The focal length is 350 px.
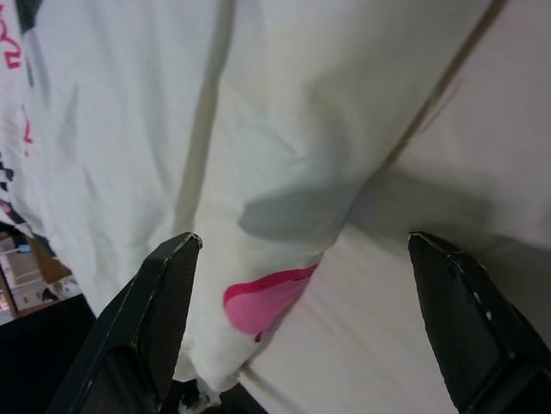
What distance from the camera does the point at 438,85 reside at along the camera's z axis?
78 mm

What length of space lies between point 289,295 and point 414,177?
80mm

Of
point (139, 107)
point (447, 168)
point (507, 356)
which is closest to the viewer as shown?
point (507, 356)

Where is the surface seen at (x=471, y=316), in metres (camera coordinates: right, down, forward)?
(0.040, 0.023, 0.075)

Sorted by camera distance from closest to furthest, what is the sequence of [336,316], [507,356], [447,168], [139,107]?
1. [507,356]
2. [447,168]
3. [139,107]
4. [336,316]

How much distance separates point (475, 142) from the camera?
0.089 m

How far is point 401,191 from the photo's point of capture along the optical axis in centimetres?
10.0

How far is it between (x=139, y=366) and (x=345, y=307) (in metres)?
0.099

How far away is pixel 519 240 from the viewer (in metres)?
0.091

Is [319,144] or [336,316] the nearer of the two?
[319,144]

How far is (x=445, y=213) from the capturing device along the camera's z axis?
0.326ft

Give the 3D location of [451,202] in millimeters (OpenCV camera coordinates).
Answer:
(48, -2, 98)

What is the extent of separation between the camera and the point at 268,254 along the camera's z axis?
114mm

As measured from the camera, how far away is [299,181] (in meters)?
0.088

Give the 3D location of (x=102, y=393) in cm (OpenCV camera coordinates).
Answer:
(-3.1, 3.2, 6.2)

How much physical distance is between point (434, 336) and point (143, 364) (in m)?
0.068

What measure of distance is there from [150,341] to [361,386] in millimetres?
124

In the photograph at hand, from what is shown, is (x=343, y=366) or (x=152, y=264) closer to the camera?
(x=152, y=264)

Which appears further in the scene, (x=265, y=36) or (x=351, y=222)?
(x=351, y=222)

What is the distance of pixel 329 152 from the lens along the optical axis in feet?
0.266

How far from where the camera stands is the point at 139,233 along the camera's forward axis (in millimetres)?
163
